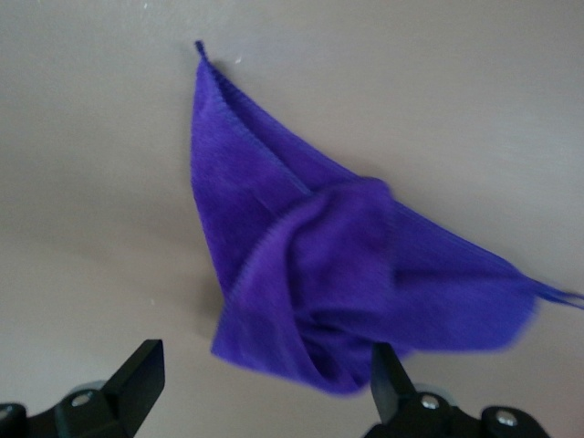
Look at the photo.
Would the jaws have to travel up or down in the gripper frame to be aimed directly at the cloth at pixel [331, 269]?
Up.
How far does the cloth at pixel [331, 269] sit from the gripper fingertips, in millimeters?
About 71 millimeters.
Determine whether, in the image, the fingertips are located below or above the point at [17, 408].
Above.
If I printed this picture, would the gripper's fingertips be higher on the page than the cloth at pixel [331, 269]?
No.
